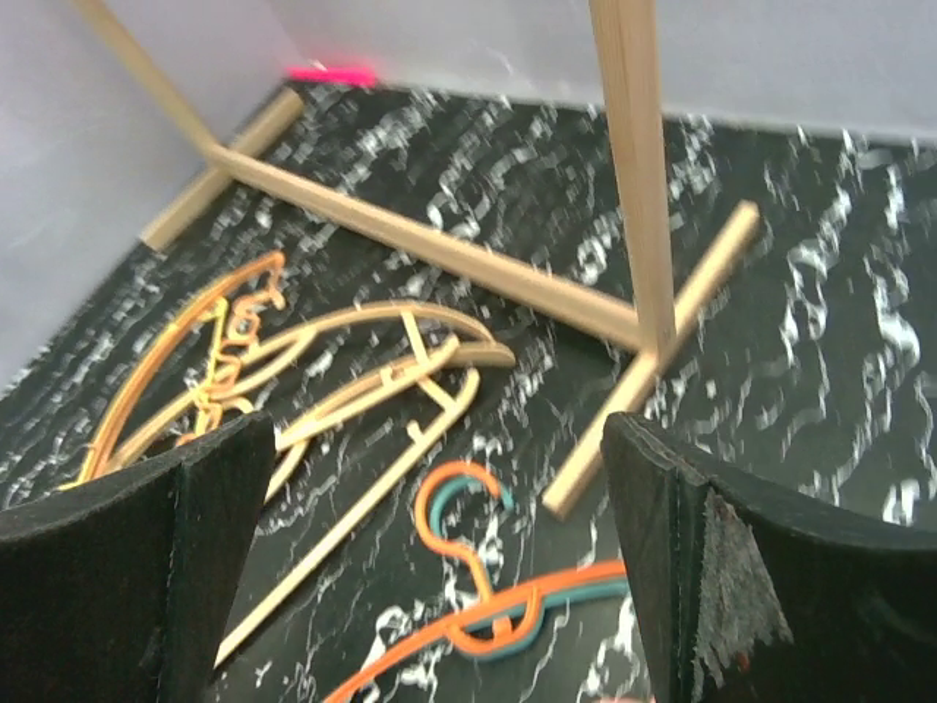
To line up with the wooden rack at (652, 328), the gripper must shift right.
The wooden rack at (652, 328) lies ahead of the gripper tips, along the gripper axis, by 0.165 m.
